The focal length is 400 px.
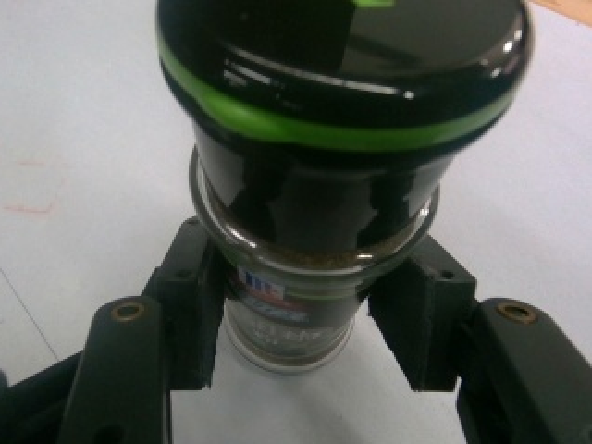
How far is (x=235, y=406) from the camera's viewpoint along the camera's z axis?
0.391ft

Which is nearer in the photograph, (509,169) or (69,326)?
(69,326)

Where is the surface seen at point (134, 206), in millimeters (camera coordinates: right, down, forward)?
(-63, -6, 153)

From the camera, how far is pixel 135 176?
0.16 metres

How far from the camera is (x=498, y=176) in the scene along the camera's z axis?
174mm

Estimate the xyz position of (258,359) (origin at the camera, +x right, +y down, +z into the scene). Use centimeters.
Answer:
(-1.1, 4.0, 11.8)

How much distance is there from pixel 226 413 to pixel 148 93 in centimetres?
14.5

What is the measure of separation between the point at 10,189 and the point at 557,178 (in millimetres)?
224

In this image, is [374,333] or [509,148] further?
[509,148]

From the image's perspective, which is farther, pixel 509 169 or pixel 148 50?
pixel 148 50

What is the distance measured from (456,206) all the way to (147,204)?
122 millimetres

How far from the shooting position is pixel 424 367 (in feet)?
0.24

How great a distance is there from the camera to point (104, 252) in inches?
5.56

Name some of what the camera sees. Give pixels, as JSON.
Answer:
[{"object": "jar", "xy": [304, 213]}]

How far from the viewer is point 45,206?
5.87 inches

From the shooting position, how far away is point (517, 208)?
166 mm

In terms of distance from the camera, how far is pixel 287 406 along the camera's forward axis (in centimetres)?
12.1

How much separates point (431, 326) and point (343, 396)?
6.3 centimetres
